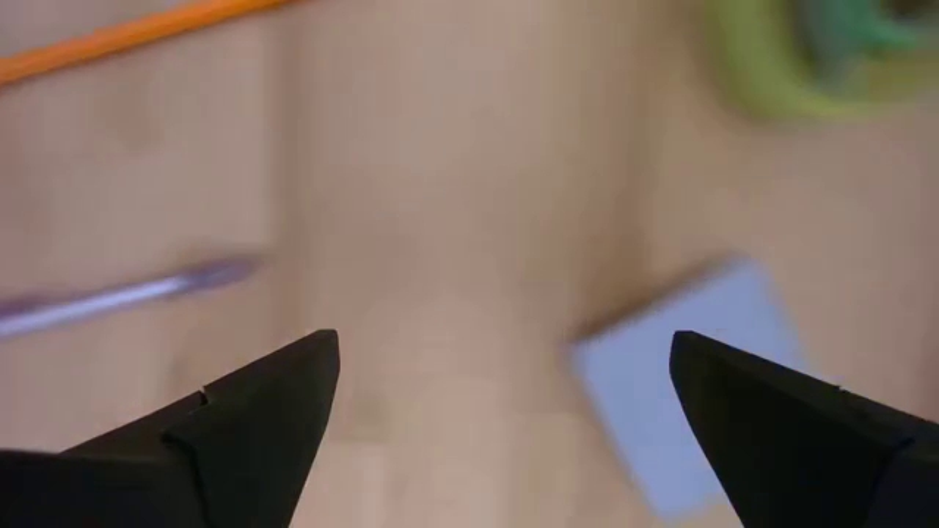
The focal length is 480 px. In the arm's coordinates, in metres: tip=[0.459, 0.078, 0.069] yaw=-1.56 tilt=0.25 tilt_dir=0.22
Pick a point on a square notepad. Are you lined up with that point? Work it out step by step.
Square notepad: pixel (640, 385)
Spot straight below the gripper: (502, 296)
Offset right in the image ≈ 0.051 m
Offset up in the image ≈ -0.032 m
Image right, in the arm's axes = (cos(yaw), sin(yaw)) = (cos(-1.56), sin(-1.56)) = (0.011, -1.000)
Image up, in the arm's axes = (-sin(yaw), cos(yaw)) = (1.000, 0.011)
Move = offset right × image right + offset up × image up = 0.051 × (0.011, -1.000) + (-0.032) × (1.000, 0.011) = (-0.031, -0.051) m
Goal = tip + move = (0.459, 0.078) + (-0.031, -0.051) = (0.428, 0.027) m
Length of the move = √((-0.031)² + (-0.051)²) = 0.060 m
Lined up (within 0.02 m)? 0.060 ≥ 0.02, so no
